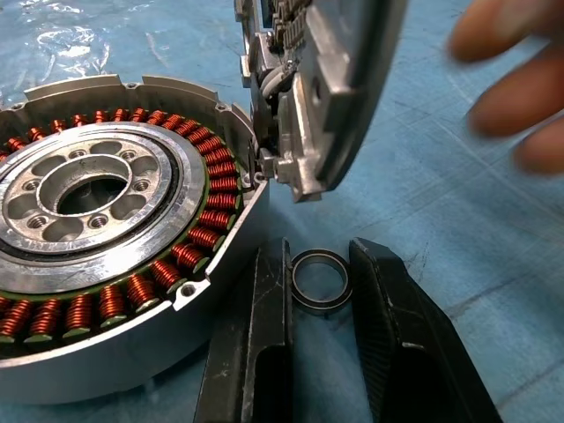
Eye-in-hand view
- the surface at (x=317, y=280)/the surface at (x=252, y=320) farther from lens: surface at (x=317, y=280)
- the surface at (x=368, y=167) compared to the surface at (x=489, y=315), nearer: surface at (x=489, y=315)
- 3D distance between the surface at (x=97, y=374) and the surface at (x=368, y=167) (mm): 110
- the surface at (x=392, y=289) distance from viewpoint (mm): 70
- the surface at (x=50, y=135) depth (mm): 113
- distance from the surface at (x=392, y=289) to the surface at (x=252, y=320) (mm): 29
